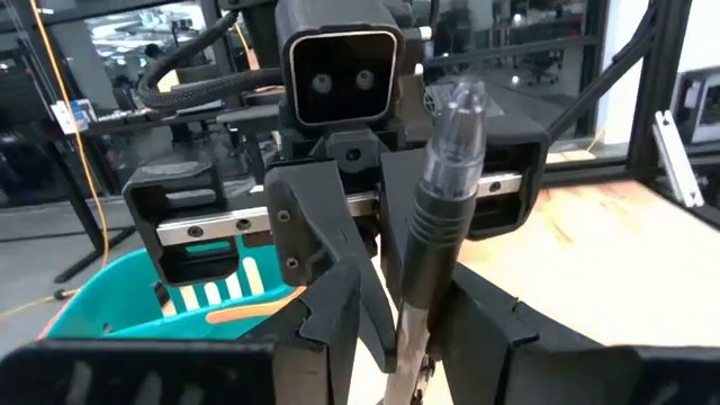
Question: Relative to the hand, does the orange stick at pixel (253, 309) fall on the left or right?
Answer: left

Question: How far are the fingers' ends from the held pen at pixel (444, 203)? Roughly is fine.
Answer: 44mm

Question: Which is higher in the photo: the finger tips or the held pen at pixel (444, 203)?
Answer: the held pen at pixel (444, 203)

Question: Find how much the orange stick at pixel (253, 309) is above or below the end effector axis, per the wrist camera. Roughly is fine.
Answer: down by 122mm

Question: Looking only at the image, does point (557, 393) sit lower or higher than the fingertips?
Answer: lower

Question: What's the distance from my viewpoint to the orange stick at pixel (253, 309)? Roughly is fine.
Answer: 291mm

